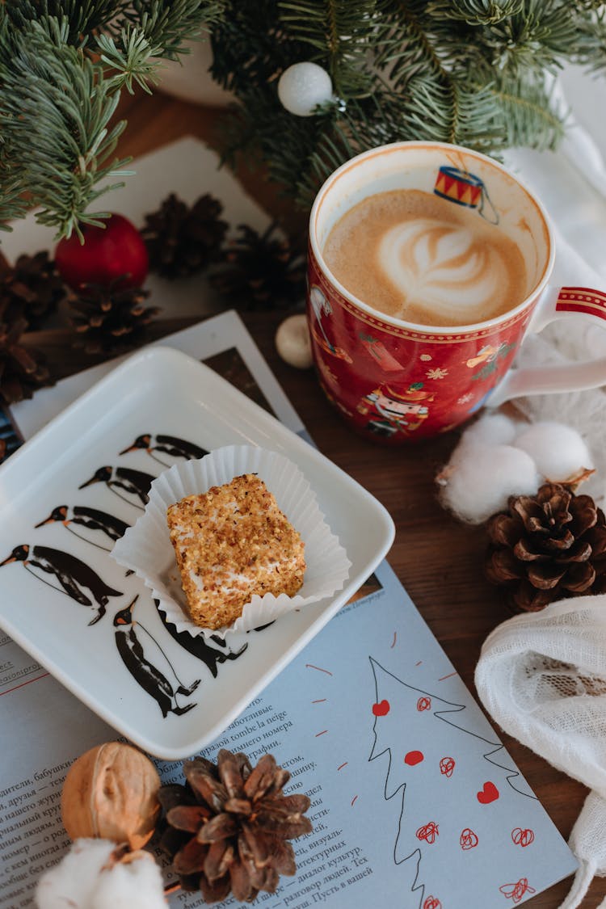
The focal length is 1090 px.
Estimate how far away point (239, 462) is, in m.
0.390
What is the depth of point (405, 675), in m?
0.376
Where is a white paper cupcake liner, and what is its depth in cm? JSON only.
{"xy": [217, 473], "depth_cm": 39.2}
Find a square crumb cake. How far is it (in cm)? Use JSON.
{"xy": [233, 550], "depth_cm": 35.6}
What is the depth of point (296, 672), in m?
0.375
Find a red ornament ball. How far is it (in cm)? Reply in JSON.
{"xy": [103, 255], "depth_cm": 42.8}
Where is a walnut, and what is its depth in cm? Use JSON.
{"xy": [111, 795], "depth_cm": 32.9}
